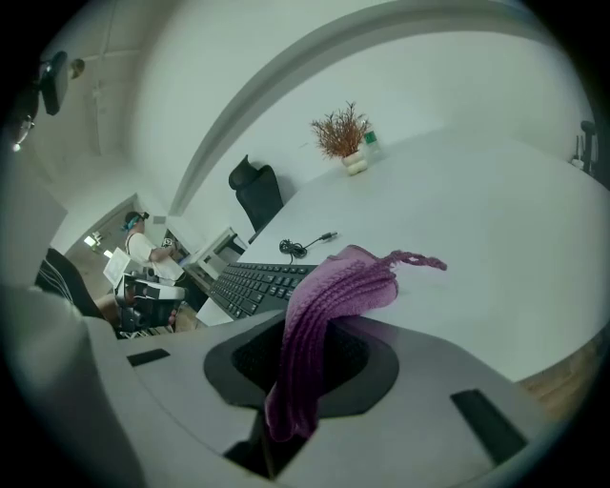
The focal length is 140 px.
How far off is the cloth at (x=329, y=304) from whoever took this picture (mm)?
~76 mm.
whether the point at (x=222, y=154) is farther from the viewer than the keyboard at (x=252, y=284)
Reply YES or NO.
YES.
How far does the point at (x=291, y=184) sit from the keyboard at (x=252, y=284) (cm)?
~95.8 cm.
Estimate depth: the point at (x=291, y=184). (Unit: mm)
~1067 mm.
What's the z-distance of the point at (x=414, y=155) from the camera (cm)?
~38.3 cm.
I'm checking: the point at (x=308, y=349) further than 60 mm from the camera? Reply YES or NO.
YES.
